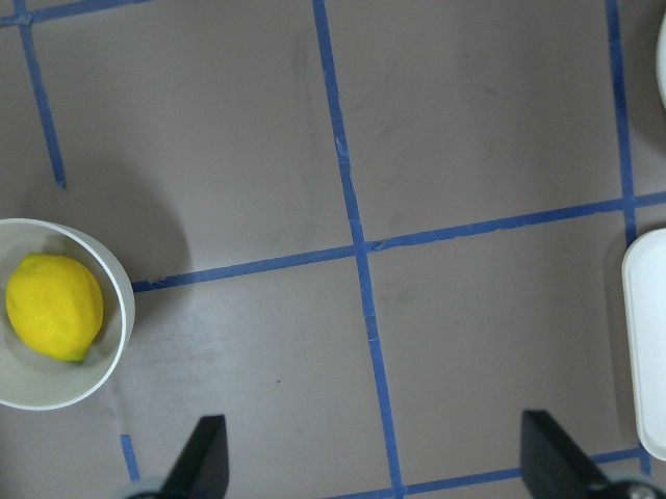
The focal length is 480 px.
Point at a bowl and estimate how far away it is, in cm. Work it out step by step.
Position in the image: (62, 393)
Opposite edges: (67, 227), (67, 405)
Apparent span = 405 - 227 = 178 px
True span ~ 14.1 cm
Distance = focal length * true span / apparent span = 480 * 14.1 / 178 = 38.0 cm
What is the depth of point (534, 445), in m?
0.134
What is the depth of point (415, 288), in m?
0.433
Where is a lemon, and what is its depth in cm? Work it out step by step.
Position in the image: (54, 307)
Opposite edges: (9, 278), (99, 332)
Apparent span = sqrt((99 - 9)**2 + (332 - 278)**2) = 105 px
True span ~ 8.1 cm
Distance = focal length * true span / apparent span = 480 * 8.1 / 105 = 37.0 cm
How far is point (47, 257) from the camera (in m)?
0.390
